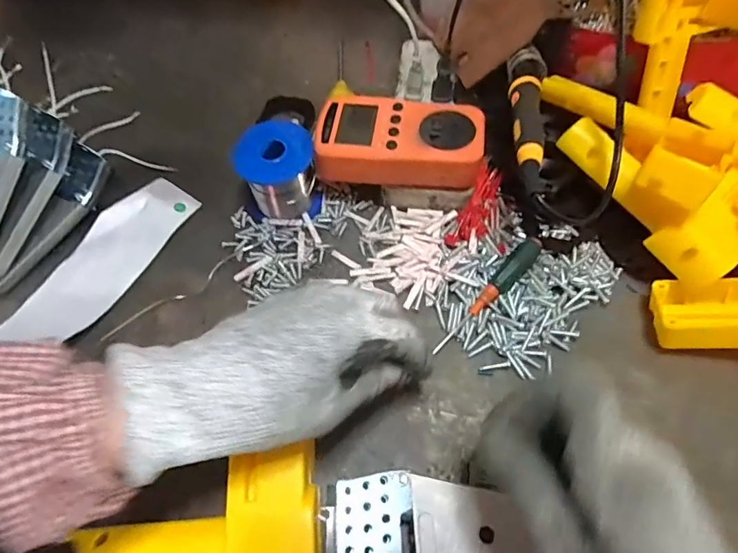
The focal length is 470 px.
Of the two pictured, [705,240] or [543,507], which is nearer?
[543,507]

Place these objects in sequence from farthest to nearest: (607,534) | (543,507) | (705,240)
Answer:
(705,240)
(543,507)
(607,534)

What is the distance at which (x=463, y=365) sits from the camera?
1.102ft

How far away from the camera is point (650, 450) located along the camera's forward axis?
0.561ft

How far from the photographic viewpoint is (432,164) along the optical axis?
354mm

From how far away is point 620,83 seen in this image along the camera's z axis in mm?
408

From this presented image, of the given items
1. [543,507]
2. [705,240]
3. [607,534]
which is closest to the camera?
[607,534]

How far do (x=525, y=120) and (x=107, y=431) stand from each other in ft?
1.030

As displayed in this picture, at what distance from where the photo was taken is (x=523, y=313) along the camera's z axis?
1.139ft

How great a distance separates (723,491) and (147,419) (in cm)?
33.0

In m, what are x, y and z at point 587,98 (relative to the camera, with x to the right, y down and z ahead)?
(0.172, -0.140, 0.369)

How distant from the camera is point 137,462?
185 mm

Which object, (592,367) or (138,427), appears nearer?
(138,427)

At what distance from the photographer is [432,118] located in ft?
1.187

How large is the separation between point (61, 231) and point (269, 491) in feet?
0.924

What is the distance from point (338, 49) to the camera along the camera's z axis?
50.6 centimetres

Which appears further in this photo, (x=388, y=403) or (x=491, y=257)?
(x=491, y=257)

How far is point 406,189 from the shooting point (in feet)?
1.243

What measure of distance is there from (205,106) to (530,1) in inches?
12.77

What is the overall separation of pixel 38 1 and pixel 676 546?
29.39 inches

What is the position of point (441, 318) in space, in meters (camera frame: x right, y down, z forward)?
(0.055, 0.031, 0.352)

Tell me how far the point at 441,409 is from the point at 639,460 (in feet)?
0.540

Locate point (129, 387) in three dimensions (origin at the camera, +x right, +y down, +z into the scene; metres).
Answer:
(-0.098, 0.045, 0.192)
